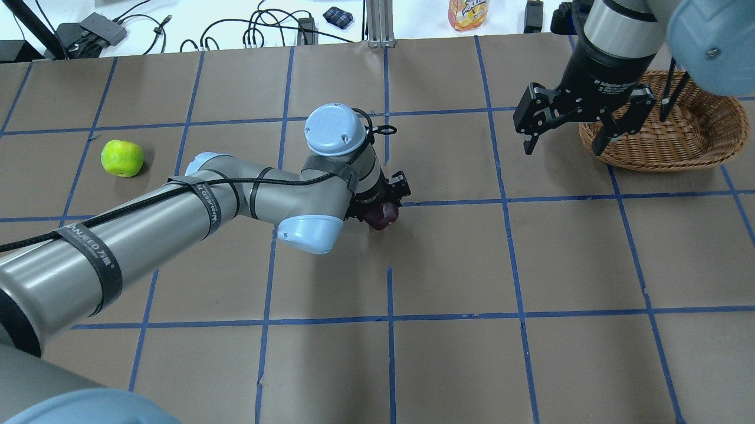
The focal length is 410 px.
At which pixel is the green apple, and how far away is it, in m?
(124, 159), 0.900 m
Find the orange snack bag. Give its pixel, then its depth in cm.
(463, 15), 114.0 cm
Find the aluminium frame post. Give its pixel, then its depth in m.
(379, 13), 0.973 m
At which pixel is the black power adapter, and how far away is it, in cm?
(308, 32), 117.7 cm
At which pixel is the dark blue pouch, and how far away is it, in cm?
(339, 18), 120.6 cm
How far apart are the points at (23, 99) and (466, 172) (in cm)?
114.4
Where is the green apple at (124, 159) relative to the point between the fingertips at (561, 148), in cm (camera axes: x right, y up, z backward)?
-80.4, 2.8, -33.6
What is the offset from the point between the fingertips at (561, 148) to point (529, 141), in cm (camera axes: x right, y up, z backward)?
-5.1, 0.7, 2.0
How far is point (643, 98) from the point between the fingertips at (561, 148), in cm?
11.4
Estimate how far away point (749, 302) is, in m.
0.77
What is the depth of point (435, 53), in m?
1.05
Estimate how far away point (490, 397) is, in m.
0.72
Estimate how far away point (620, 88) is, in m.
0.42
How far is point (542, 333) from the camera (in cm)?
76.1
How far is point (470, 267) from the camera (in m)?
0.82
